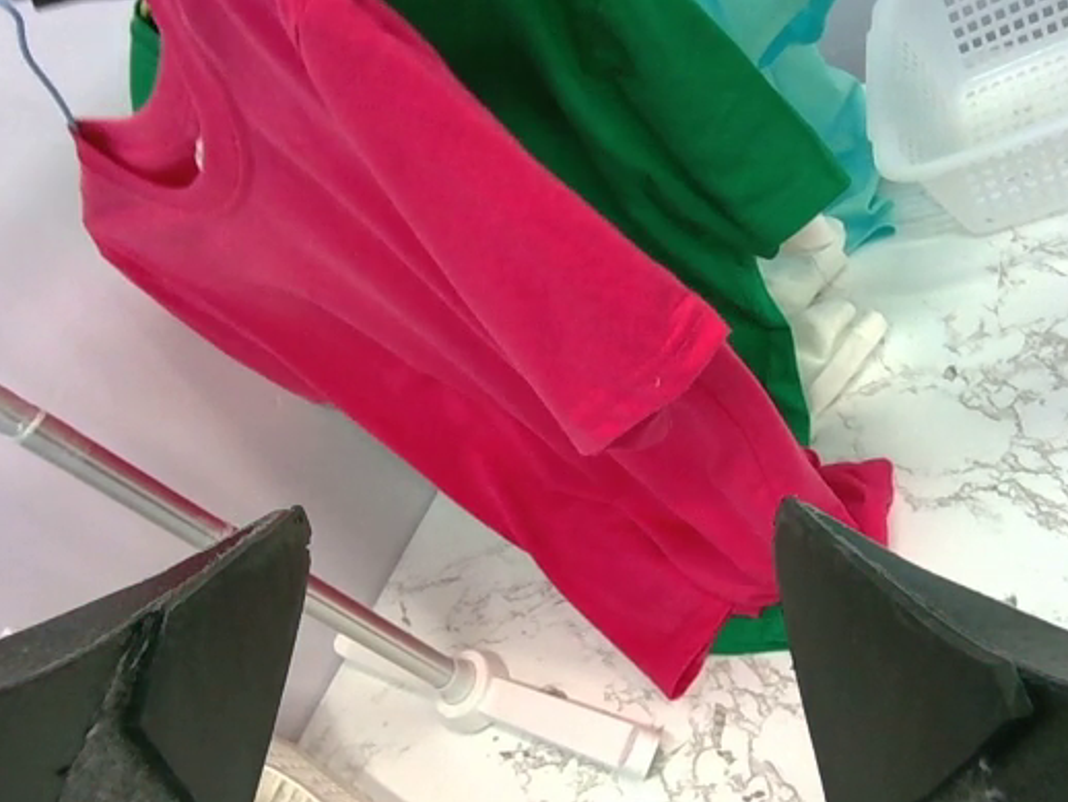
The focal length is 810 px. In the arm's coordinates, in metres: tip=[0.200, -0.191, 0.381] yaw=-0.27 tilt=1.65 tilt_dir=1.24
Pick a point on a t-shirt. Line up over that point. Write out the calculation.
T-shirt: pixel (392, 277)
Going straight down, the gripper lands: below the image
Offset right in the image ≈ -0.119 m
Offset up in the image ≈ 0.227 m
Image right, in the arm's axes = (cos(yaw), sin(yaw)) = (cos(-0.27), sin(-0.27)) = (0.964, -0.267)
Image up, in the arm's axes = (-sin(yaw), cos(yaw)) = (0.267, 0.964)
Move = offset right × image right + offset up × image up = -0.119 × (0.964, -0.267) + 0.227 × (0.267, 0.964) = (-0.054, 0.251) m
Target = tip + move = (0.200, -0.191) + (-0.054, 0.251) = (0.146, 0.060) m
Length of the move = √((-0.054)² + 0.251²) = 0.257 m
Lined up before the move (within 0.02 m)? 0.257 ≥ 0.02, so no
